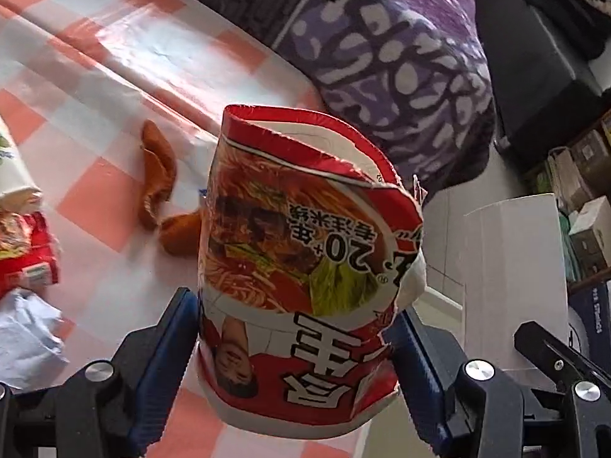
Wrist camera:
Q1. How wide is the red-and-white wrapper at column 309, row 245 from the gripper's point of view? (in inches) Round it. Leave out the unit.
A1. 2

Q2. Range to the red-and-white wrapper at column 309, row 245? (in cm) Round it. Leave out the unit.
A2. 9

